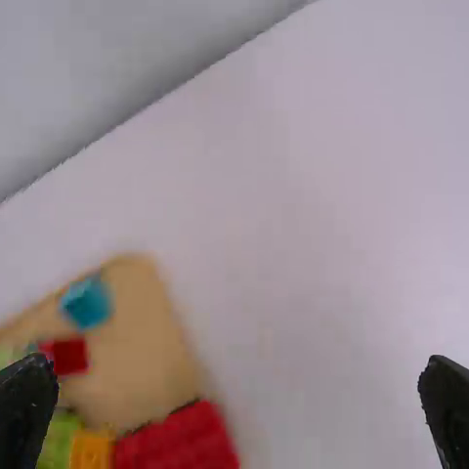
Input: How far should you strafe to line up with the tan tray at pixel (143,332)? I need it in inches.
Output: left: 3.1
Input: how far forward along the tool axis is the tan tray at pixel (143,332) relative to the finger tips
I need it in inches.
Output: 7.4
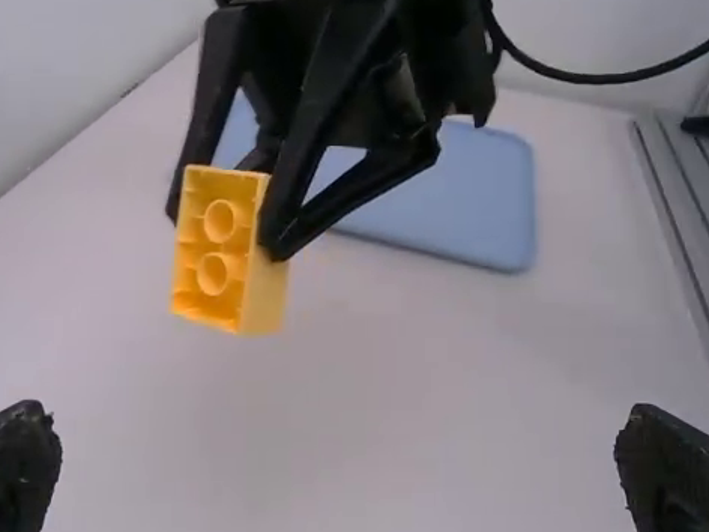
Input: How far should you strafe to line up with the held block at pixel (227,253)? I need it in inches.
Output: left: 1.2
Input: how far forward along the tool axis is the held block at pixel (227,253) relative to the finger tips
I need it in inches.
Output: 3.3
